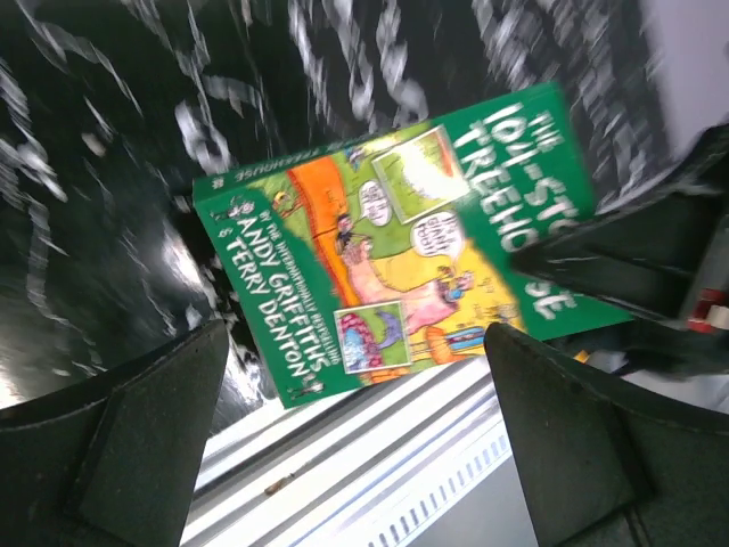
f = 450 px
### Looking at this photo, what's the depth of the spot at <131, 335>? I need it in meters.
0.268 m

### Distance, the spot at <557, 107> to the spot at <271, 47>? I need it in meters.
0.196 m

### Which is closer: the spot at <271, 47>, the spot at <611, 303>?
The spot at <611, 303>

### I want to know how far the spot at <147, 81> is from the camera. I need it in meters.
0.269 m

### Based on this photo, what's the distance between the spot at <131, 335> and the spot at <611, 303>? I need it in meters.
0.271 m

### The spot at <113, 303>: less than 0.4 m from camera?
Yes

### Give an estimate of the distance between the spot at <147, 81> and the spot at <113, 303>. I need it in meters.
0.137 m

